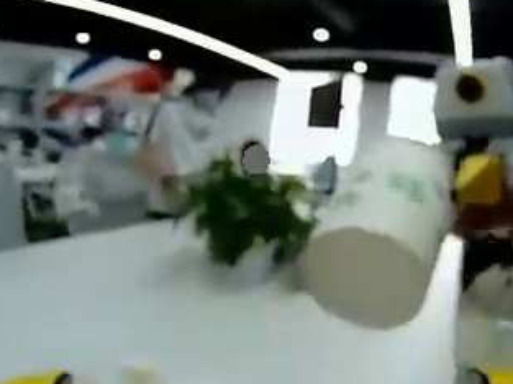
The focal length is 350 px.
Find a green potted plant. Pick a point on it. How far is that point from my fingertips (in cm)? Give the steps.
Where the fingertips would meet: pixel (253, 361), depth ~ 12.4 cm
Green potted plant: pixel (249, 215), depth ~ 80.6 cm
Ahead = object depth - fingertip depth = 80.6 - 12.4 = 68.2 cm
Right of the fingertips ~ -2.2 cm
Down from the fingertips ~ -7.6 cm
Total distance = sqrt(ahead**2 + right**2 + down**2) = sqrt(68.2**2 + (-2.2)**2 + (-7.6)**2) = 68.7 cm
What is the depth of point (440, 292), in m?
0.95
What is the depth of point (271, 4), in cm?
362.0
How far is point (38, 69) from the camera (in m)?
3.93
